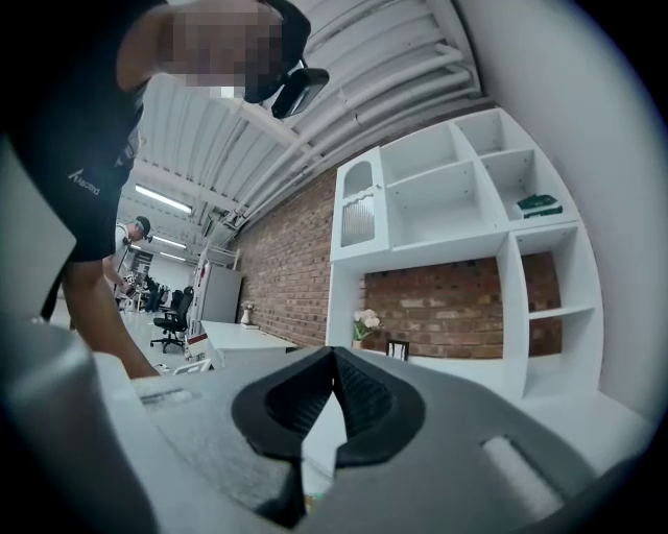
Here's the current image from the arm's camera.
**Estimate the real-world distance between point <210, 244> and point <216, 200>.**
96.4 centimetres or so.

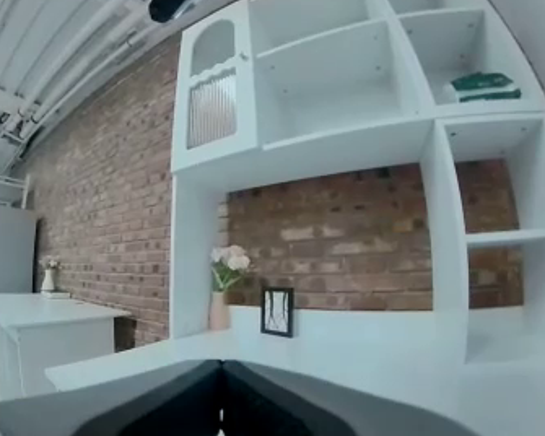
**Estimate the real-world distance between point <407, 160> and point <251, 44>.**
60.1 centimetres or so.

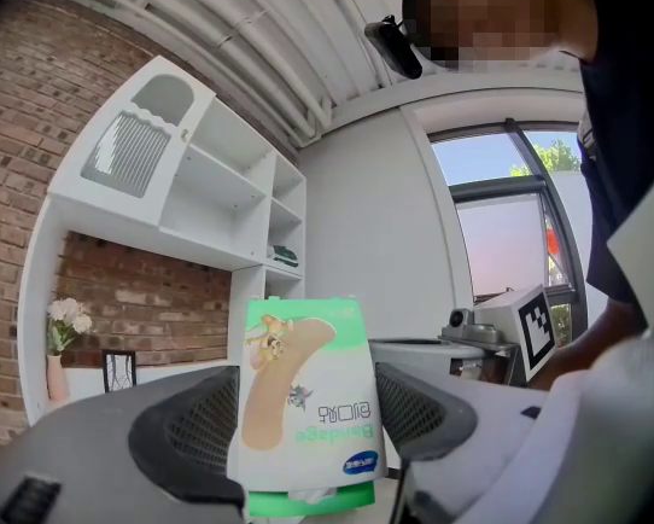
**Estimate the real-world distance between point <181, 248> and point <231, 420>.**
65.6 centimetres or so.

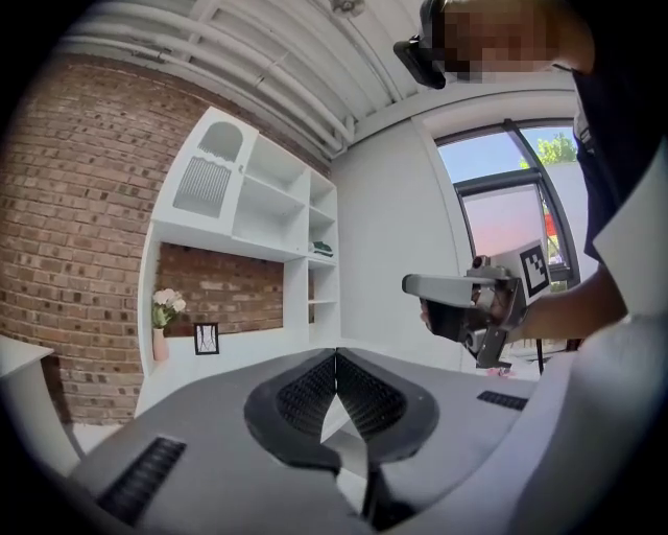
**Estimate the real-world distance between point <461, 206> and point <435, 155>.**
49.8 centimetres or so.

